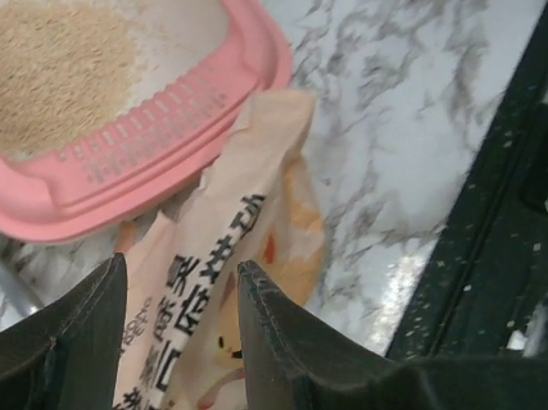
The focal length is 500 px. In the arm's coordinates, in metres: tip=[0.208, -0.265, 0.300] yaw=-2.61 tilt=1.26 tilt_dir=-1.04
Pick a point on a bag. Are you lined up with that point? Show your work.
Bag: at (252, 209)
Going straight down, the gripper lands at: (194, 329)
Gap right in the image ≈ 0.033 m
Gap up in the image ≈ 0.065 m
Image right, in the arm's axes = (cos(yaw), sin(yaw)) = (cos(-2.61), sin(-2.61)) = (-0.862, -0.507)
Image up, in the arm's axes = (-sin(yaw), cos(yaw)) = (0.507, -0.862)
Move = gap right × image right + gap up × image up = 0.033 × (-0.862, -0.507) + 0.065 × (0.507, -0.862) = (0.005, -0.073) m
Target = tip + move = (0.208, -0.265) + (0.005, -0.073) = (0.213, -0.338) m
Distance to move = √(0.005² + (-0.073)²) = 0.073 m
Lined up (within 0.02 m)? 0.073 ≥ 0.02, so no
